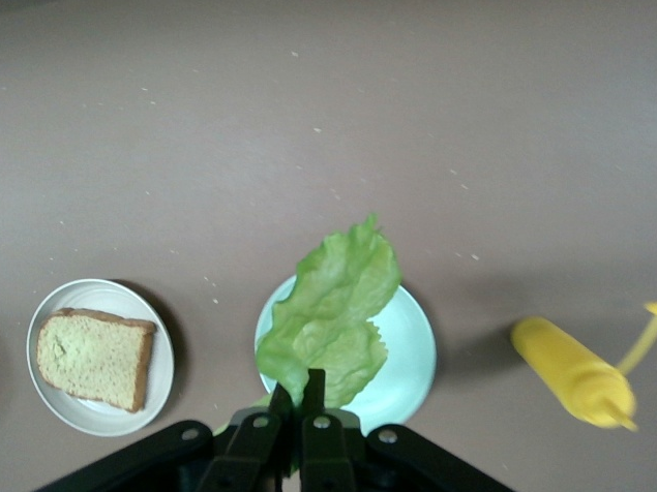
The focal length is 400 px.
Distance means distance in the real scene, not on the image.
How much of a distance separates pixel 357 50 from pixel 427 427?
431mm

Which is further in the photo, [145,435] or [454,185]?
[145,435]

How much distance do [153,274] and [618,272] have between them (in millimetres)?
525

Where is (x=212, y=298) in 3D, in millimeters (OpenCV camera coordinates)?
(-140, 63, 485)

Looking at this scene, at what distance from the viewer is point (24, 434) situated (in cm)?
54.4

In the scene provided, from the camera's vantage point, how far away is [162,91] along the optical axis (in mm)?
471

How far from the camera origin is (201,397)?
49.9 centimetres

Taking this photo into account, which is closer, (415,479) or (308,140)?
(415,479)

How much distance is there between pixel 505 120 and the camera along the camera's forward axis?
0.416 m

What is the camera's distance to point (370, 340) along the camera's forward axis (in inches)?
6.24

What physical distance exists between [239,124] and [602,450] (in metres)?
0.541

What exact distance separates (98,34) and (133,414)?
46.9 cm

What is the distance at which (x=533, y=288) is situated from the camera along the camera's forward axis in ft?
1.399

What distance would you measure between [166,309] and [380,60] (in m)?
0.385

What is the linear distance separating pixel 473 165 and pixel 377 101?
4.90 inches

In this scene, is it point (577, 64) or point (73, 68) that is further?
point (73, 68)

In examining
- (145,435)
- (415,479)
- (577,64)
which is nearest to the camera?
(415,479)

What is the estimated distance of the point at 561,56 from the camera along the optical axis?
1.320 ft

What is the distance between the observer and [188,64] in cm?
46.3

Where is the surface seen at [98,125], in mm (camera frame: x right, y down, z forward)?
(-281, -148, 488)

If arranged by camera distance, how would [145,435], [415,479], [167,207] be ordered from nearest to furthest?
[415,479]
[167,207]
[145,435]

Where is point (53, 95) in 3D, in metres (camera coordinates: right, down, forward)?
(-0.341, -0.187, 0.494)

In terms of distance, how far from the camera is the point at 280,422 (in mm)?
119
